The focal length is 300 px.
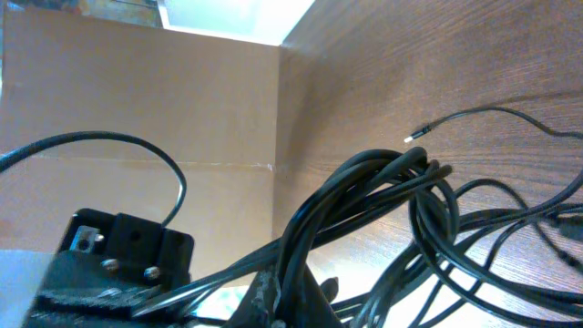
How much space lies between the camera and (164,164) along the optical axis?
886mm

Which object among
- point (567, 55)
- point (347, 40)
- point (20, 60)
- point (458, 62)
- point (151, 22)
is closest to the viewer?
point (567, 55)

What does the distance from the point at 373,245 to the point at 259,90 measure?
669 millimetres

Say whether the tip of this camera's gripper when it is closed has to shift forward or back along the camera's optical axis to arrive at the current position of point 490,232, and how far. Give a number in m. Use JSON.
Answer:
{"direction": "forward", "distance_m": 0.172}

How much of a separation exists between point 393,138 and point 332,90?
235mm

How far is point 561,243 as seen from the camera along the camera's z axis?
0.223 metres

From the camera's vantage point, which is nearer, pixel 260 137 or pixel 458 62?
pixel 458 62

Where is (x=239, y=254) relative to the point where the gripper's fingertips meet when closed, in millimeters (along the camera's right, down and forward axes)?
(-161, 260, 862)

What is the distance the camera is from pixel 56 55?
2.630ft

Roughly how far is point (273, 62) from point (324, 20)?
35.1 cm

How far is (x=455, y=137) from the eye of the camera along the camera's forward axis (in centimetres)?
31.9

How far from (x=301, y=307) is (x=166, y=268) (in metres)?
0.136

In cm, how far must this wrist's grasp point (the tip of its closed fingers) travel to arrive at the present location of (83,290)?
9.0

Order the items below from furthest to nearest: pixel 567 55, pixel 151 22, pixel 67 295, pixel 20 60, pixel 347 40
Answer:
pixel 151 22, pixel 20 60, pixel 347 40, pixel 567 55, pixel 67 295

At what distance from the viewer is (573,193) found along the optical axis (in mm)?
217

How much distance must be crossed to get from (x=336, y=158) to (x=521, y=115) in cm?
35.0

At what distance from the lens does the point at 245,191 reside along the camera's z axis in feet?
3.154

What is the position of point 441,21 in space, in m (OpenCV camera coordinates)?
(0.178, -0.166, 0.343)

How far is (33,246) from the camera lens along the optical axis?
783 mm

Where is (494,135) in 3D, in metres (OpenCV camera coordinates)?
(0.194, -0.027, 0.277)

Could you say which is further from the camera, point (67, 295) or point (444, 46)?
point (444, 46)

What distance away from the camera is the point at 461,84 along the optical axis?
1.027 ft

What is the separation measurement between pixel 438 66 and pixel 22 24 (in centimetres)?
101.8

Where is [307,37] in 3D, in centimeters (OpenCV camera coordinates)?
(4.8, -32.5, 76.3)

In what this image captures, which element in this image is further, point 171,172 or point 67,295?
point 171,172

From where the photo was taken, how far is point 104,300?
0.370 feet

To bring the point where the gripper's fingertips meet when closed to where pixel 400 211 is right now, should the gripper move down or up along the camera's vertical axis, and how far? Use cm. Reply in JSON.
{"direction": "down", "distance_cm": 3.0}
